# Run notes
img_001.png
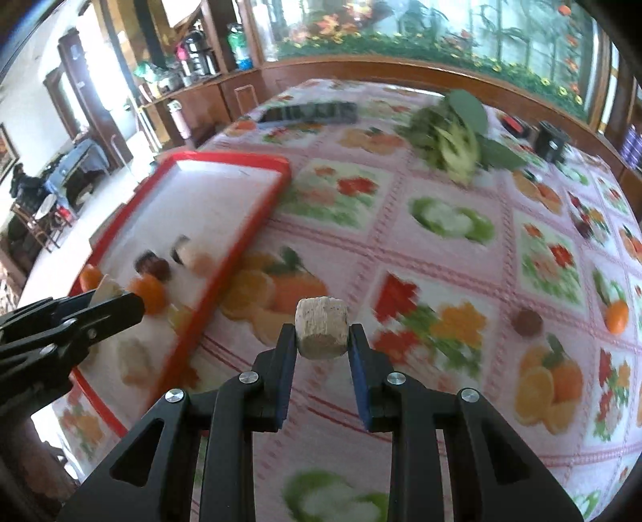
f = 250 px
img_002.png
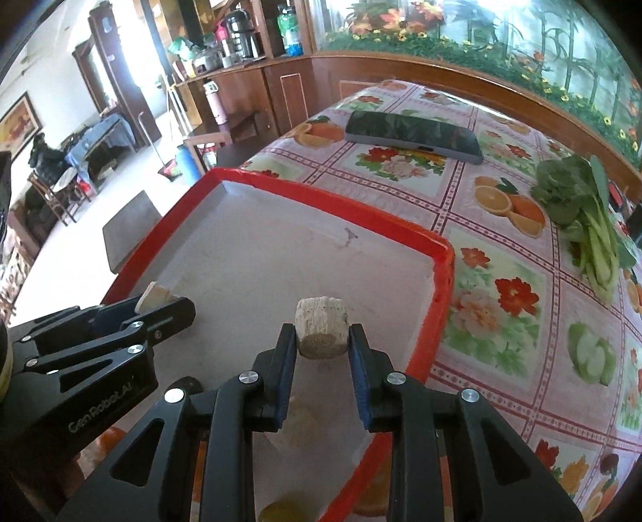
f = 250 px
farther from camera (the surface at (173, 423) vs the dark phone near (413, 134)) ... The dark phone near (413, 134).
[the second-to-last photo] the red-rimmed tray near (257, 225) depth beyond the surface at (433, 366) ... 7 cm.
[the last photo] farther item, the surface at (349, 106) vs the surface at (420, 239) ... The surface at (349, 106).
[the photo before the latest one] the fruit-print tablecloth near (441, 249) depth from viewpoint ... 19 cm.
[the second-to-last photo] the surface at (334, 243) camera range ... 21 cm.
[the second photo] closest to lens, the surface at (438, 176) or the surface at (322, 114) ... The surface at (438, 176).
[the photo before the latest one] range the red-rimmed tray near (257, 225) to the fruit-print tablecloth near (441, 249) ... 16 cm.
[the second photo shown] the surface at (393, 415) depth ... 7 cm.
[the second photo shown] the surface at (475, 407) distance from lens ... 6 cm.
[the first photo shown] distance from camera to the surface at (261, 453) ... 12 cm.
